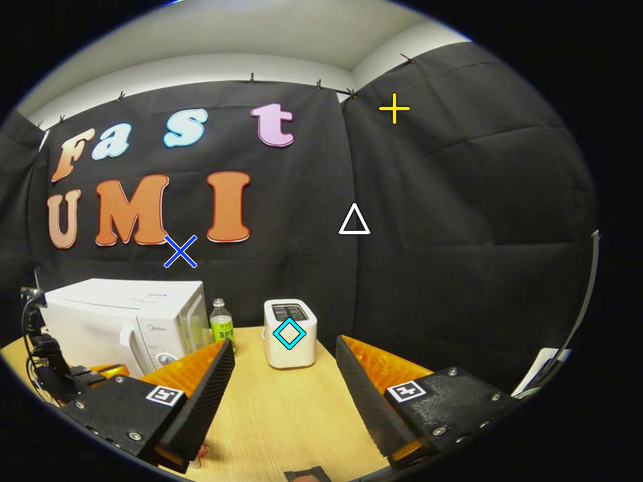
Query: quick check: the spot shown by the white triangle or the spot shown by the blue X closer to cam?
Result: spot shown by the blue X
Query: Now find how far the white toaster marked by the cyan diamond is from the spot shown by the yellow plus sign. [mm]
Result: 1122
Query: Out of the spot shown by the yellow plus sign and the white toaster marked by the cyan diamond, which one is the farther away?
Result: spot shown by the yellow plus sign
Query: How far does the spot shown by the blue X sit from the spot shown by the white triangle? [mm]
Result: 770
